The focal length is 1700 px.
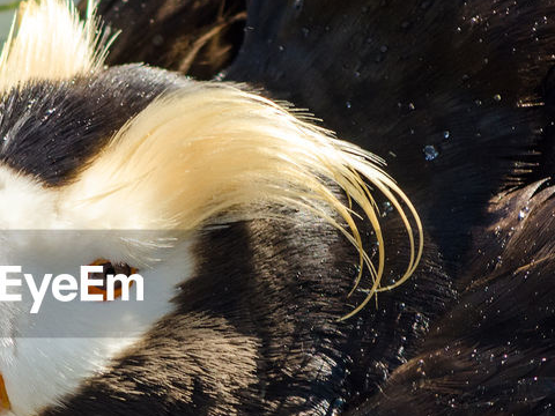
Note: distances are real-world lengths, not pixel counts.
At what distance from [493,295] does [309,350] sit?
1.35ft

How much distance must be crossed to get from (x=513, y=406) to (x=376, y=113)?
28.2 inches

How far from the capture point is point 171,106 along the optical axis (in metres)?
3.52

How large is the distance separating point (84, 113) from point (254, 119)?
0.39 metres

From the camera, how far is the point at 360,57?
3847 mm

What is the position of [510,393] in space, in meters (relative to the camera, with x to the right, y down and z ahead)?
(0.49, 0.39, 3.61)

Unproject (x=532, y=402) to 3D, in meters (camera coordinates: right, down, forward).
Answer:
(0.54, 0.41, 3.60)

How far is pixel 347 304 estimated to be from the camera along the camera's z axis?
3.71 meters

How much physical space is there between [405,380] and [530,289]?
13.0 inches

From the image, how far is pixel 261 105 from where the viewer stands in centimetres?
351

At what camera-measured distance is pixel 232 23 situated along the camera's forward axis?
4404 millimetres

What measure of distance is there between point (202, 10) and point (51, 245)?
43.2 inches

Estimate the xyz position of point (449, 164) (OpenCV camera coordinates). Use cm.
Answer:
(38, -9, 379)

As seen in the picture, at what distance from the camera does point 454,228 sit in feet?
12.4

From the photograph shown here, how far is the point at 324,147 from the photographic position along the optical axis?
353 cm

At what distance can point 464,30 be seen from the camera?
3.80m

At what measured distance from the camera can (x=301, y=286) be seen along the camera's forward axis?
12.1ft

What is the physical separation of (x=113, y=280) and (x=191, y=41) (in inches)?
40.4
